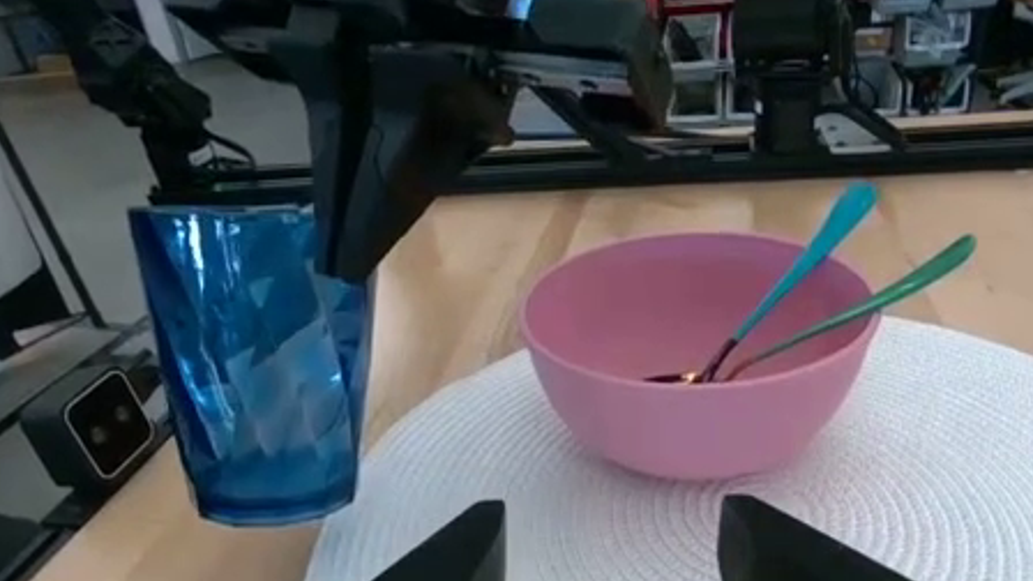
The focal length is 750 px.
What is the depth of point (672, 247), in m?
0.376
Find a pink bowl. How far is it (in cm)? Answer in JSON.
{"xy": [630, 314], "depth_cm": 37.8}
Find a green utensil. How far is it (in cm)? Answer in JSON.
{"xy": [932, 270], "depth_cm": 27.2}
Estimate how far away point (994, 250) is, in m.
0.492
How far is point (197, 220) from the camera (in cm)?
23.7
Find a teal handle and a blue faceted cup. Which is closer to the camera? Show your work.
Teal handle: pixel (861, 197), depth ≈ 33.8 cm
Blue faceted cup: pixel (261, 323), depth ≈ 25.4 cm
Comparison: 25.4 < 33.8
Answer: blue faceted cup
